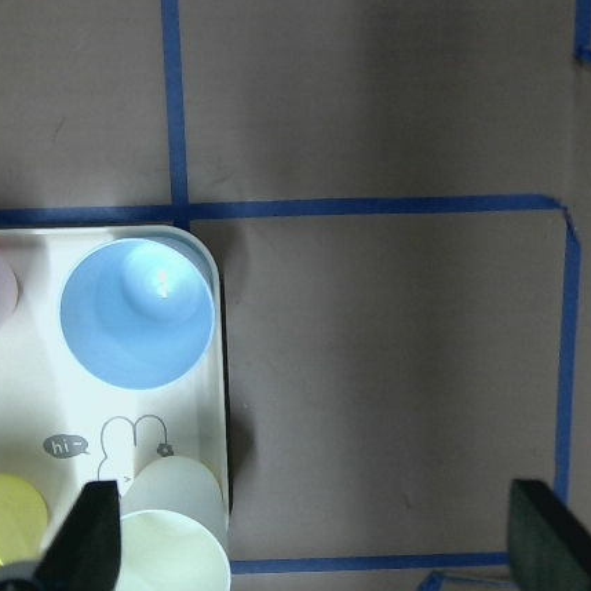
- The pale green cup at (171, 543): still ahead of the fingertips after they advance 30 cm in the direction they face?
[A] Yes
[B] No
- B
- Checking alignment with the pale green cup at (171, 543): does the arm go left or right?
[A] right
[B] left
- B
- Teleop check: in the wrist view, should I jog up or down to line up with the pale green cup at (171, 543), and how far?
[A] up by 15.2 cm
[B] down by 15.2 cm
- B
